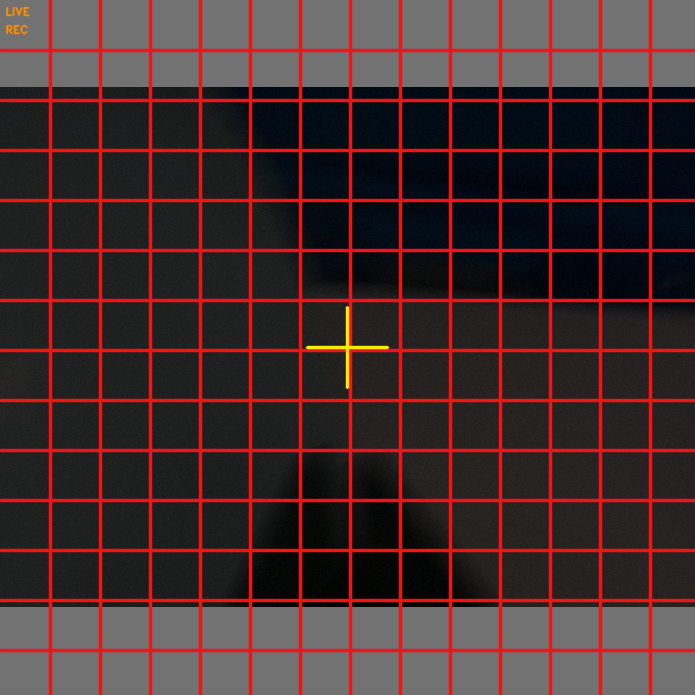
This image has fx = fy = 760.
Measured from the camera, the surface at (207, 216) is 0.100 m away.
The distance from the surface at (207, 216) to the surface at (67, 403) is 0.039 m.
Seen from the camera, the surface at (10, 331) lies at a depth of 0.115 m.
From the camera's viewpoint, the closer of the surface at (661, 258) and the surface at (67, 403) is the surface at (67, 403).
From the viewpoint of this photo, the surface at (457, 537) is 0.365 m away.
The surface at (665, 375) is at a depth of 0.421 m.
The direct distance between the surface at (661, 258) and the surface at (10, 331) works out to 0.407 m.
